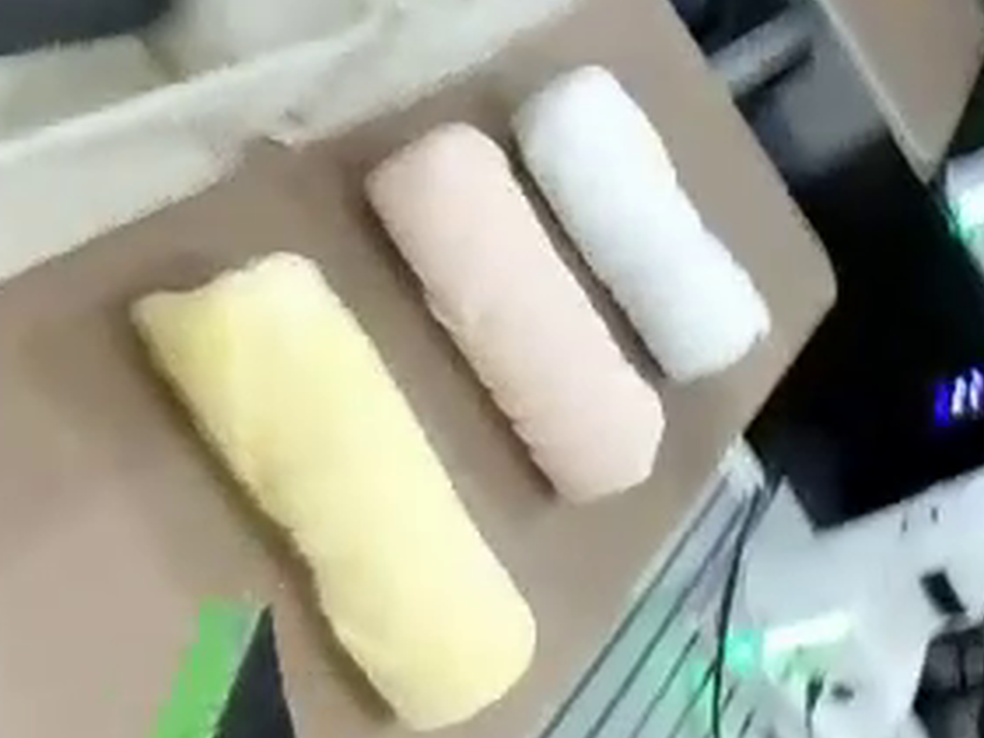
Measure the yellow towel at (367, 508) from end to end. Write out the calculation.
Actual span ≈ 21.3 cm
Opposite edges: (214, 279), (494, 698)
Apparent span = √((494 - 214)² + (698 - 279)²) = 504 px
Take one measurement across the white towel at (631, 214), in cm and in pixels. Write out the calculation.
Actual span ≈ 21.4 cm
Opposite edges: (548, 85), (728, 364)
Apparent span = √((728 - 548)² + (364 - 85)²) = 332 px
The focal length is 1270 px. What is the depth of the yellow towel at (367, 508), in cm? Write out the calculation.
Distance from the camera = focal length · actual span / apparent span = 1270 · 21.3 / 504 = 53.7 cm
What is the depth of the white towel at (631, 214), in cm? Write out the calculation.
Distance from the camera = focal length · actual span / apparent span = 1270 · 21.4 / 332 = 81.9 cm
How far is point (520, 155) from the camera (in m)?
0.83
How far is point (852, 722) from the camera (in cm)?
104.1
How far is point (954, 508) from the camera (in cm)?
98.5
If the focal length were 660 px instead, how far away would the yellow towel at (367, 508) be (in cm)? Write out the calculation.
Distance from the camera = focal length · actual span / apparent span = 660 · 21.3 / 504 = 27.9 cm
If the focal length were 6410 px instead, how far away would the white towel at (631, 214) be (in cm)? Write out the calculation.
Distance from the camera = focal length · actual span / apparent span = 6410 · 21.4 / 332 = 413.2 cm
